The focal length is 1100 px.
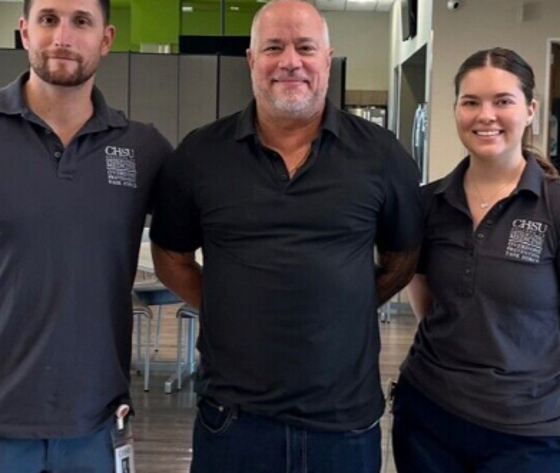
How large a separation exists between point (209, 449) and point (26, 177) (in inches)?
27.2

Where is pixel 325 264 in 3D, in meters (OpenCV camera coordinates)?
(0.09, 0.06, 2.25)

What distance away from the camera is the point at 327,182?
2.26 meters

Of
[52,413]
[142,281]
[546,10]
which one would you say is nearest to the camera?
[52,413]

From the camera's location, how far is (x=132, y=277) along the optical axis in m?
2.33

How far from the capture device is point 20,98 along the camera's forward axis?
226 cm

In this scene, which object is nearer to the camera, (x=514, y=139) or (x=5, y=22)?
(x=514, y=139)

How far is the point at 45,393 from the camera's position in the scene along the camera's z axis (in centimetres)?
221

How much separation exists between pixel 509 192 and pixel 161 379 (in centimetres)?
477

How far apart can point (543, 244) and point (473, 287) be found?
0.54 ft

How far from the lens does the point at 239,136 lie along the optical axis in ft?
7.60

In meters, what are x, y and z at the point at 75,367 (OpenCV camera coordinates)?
(-0.42, 0.27, 2.23)

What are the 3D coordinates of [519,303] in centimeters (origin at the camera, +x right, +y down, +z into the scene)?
(48, 13, 223)

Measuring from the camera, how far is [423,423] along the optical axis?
234 centimetres

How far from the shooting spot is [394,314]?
972cm

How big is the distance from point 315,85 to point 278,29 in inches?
5.3

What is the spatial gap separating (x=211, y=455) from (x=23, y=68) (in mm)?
12166

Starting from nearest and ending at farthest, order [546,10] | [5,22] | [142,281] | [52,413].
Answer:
[52,413], [142,281], [546,10], [5,22]

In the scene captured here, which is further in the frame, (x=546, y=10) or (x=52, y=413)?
(x=546, y=10)

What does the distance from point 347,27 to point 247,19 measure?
2.26 m

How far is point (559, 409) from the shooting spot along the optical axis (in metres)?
2.26

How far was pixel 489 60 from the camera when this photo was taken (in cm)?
231

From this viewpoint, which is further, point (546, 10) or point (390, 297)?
point (546, 10)
